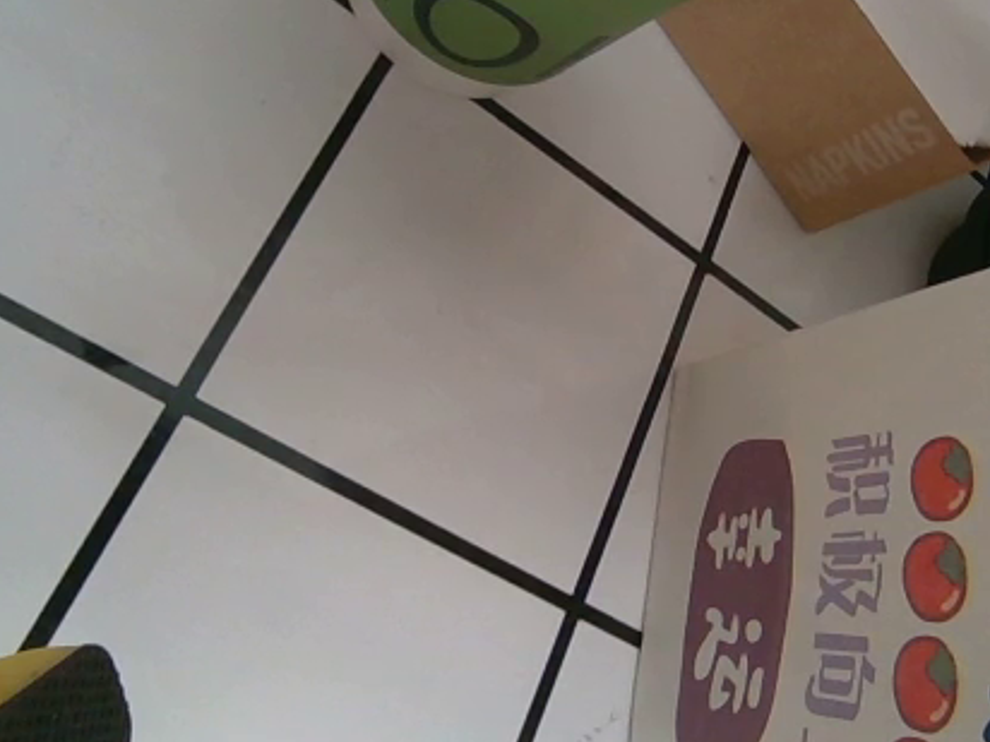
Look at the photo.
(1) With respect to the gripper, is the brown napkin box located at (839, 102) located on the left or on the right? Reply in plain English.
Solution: The answer is right.
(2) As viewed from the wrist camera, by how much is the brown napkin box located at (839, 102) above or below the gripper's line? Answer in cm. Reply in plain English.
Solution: Shift 2.0 cm up to line up.
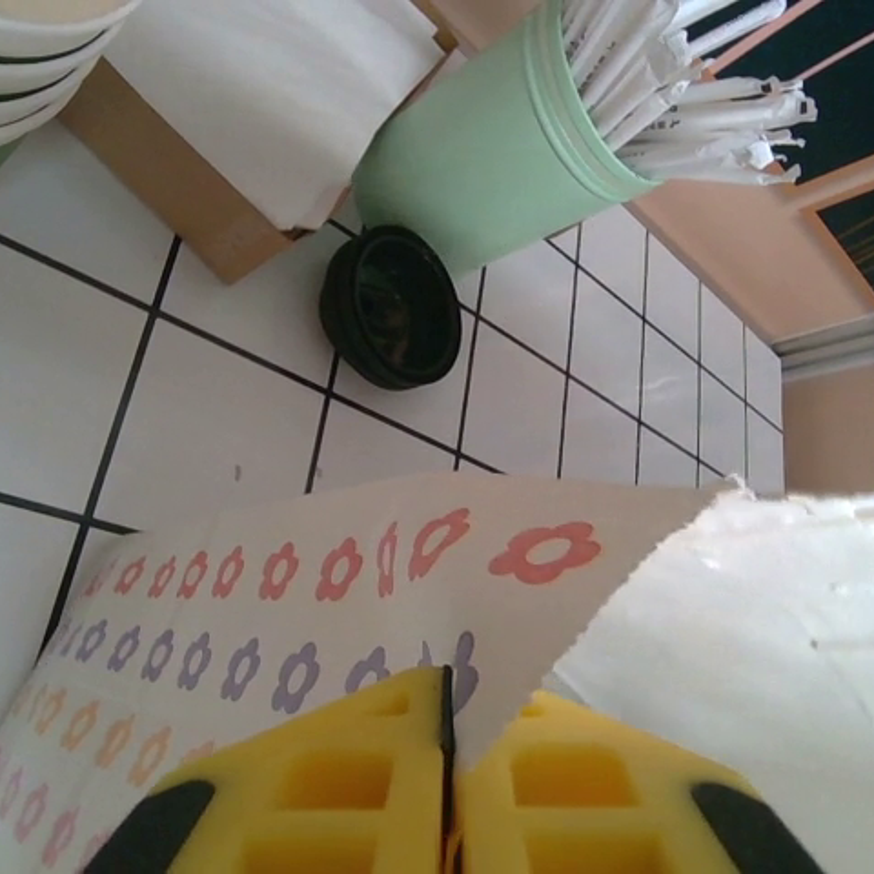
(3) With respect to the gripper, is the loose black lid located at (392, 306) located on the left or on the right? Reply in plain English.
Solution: The answer is left.
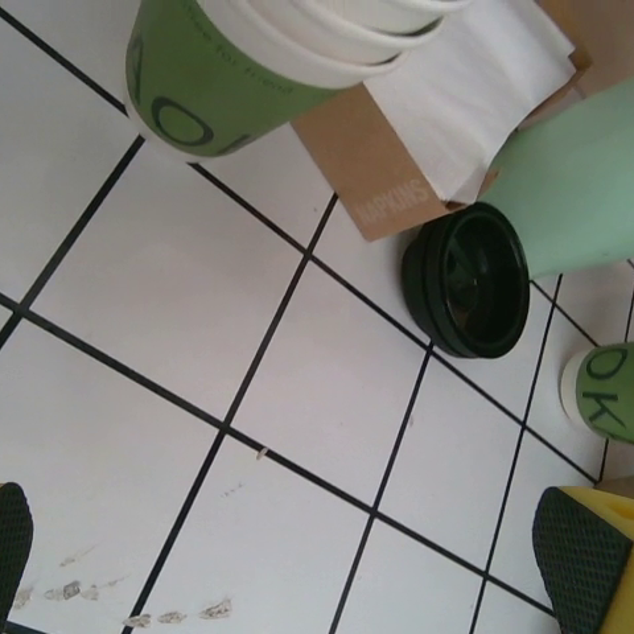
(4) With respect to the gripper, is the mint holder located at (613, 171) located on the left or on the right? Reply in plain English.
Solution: The answer is right.
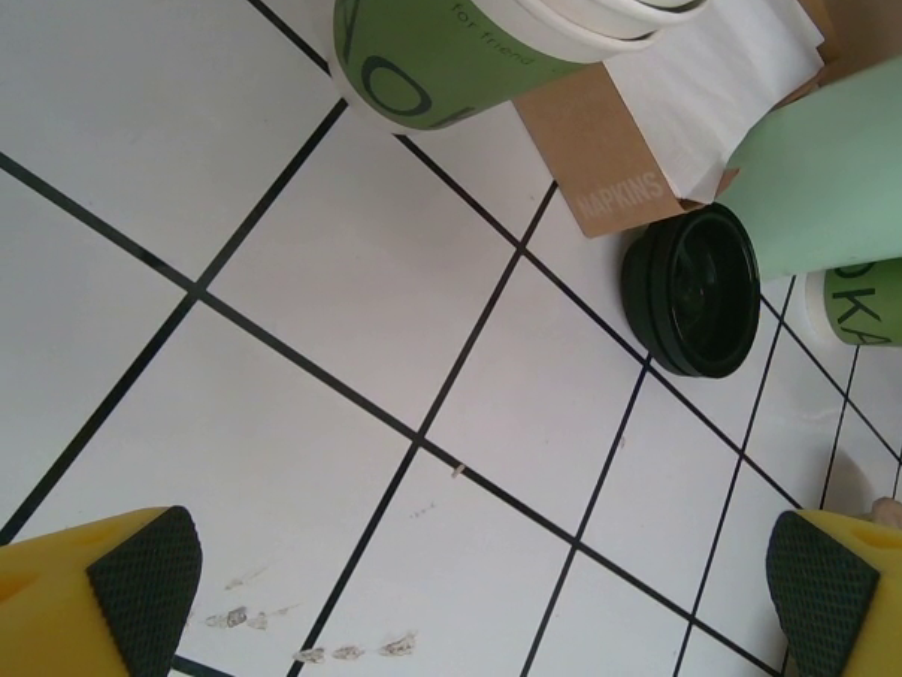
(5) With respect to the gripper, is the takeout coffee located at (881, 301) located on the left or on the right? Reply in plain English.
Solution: The answer is right.
